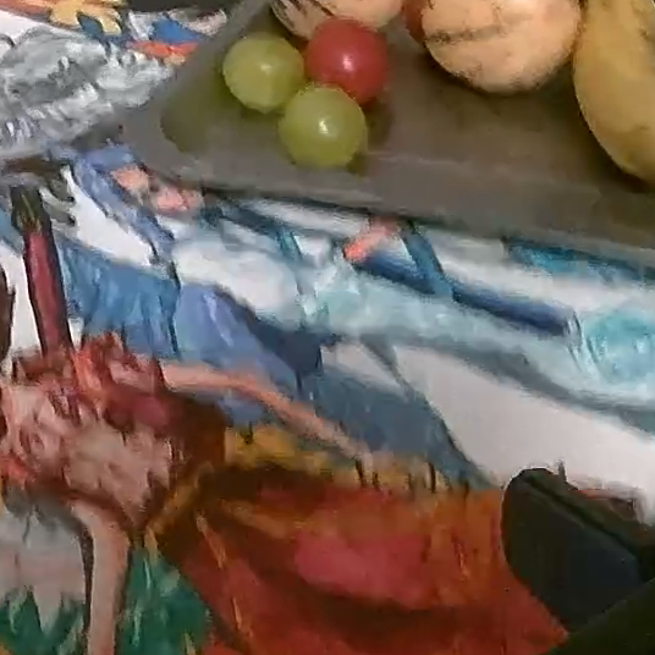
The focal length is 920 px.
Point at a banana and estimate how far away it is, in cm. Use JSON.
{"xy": [638, 76], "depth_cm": 24.1}
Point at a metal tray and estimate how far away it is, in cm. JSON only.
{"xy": [491, 161], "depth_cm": 27.0}
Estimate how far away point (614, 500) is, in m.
0.172
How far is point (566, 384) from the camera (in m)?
0.199
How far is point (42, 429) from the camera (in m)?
0.203
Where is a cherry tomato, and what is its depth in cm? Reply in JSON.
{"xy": [347, 60], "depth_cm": 29.1}
